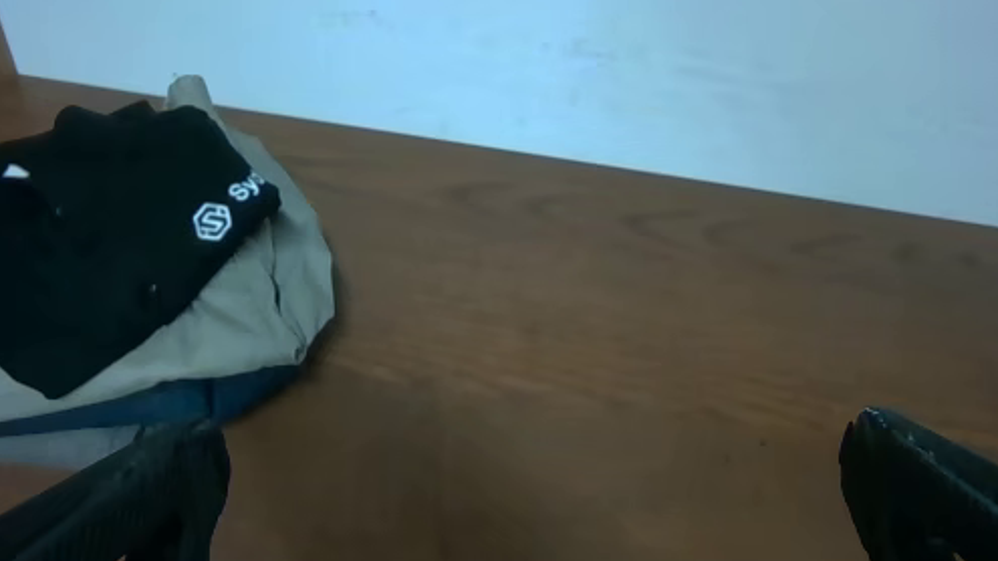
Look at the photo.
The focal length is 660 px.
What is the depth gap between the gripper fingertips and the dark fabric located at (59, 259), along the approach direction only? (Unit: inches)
10.8 inches
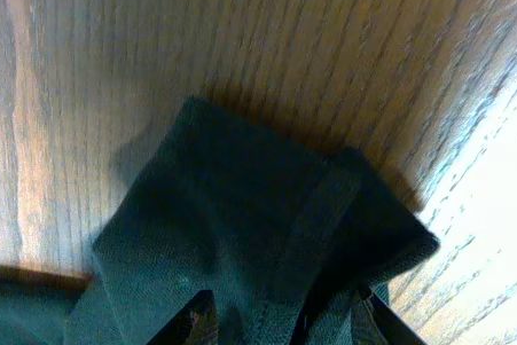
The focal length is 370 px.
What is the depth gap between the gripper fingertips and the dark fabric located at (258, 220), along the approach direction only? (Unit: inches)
0.5 inches
